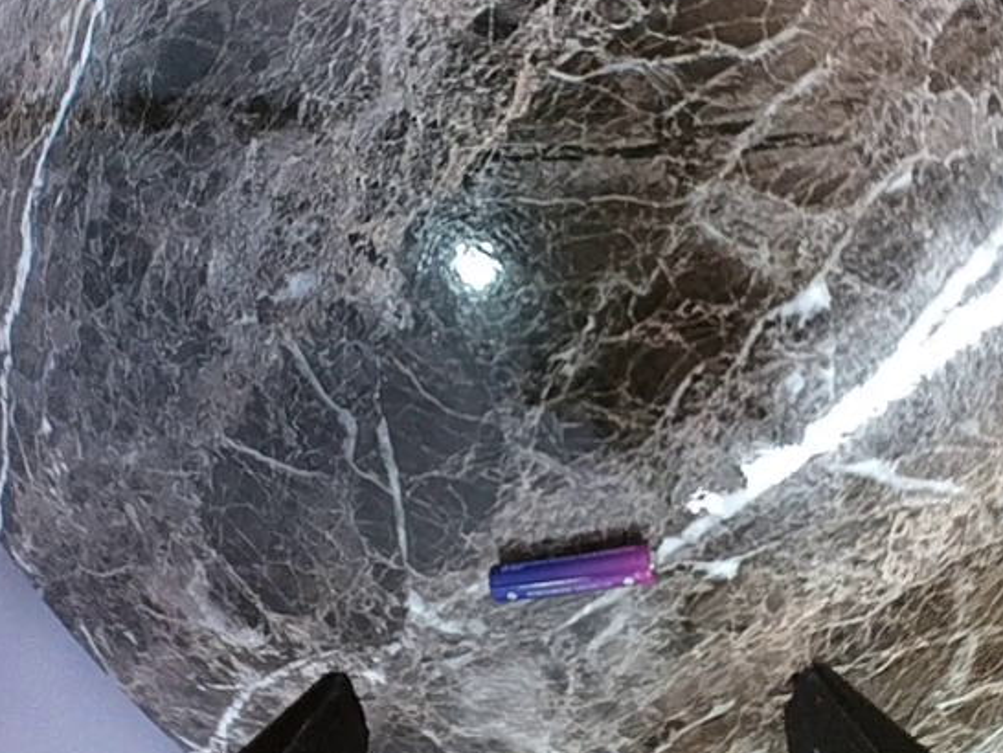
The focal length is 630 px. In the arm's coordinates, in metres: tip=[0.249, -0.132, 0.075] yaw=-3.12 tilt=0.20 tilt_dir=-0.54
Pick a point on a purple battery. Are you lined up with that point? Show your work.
Purple battery: at (625, 566)
Going straight down, the gripper lands at: (620, 511)
Gap right in the image ~ 0.002 m
Gap up in the image ~ -0.011 m
Image right, in the arm's axes = (cos(yaw), sin(yaw)) = (cos(-3.12), sin(-3.12)) = (-1.000, -0.022)
Image up, in the arm's axes = (-sin(yaw), cos(yaw)) = (0.022, -1.000)
Move = gap right * image right + gap up * image up = 0.002 * (-1.000, -0.022) + (-0.011) * (0.022, -1.000) = (-0.002, 0.011) m
Goal = tip + move = (0.249, -0.132) + (-0.002, 0.011) = (0.247, -0.121) m
Length of the move = sqrt((-0.002)**2 + 0.011**2) = 0.011 m
Lined up (within 0.02 m)? 0.011 < 0.02, so yes
